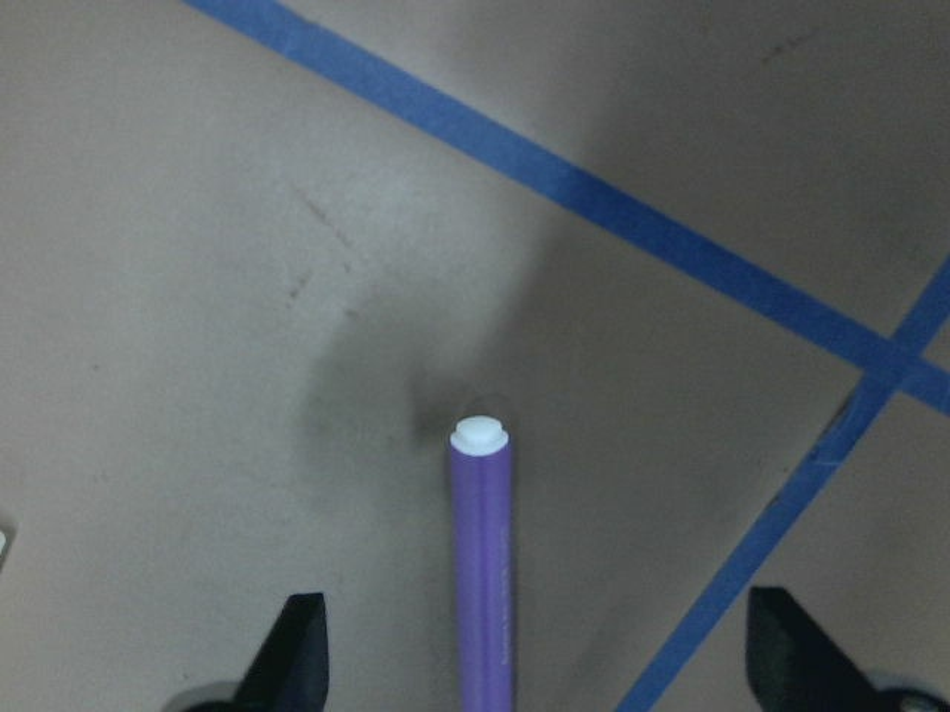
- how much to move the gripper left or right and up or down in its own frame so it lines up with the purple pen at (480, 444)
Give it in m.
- left: 0.012 metres; up: 0.033 metres
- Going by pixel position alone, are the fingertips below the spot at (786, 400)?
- yes
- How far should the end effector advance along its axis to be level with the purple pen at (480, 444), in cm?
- 2.1 centimetres
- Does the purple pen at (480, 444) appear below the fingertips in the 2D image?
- no
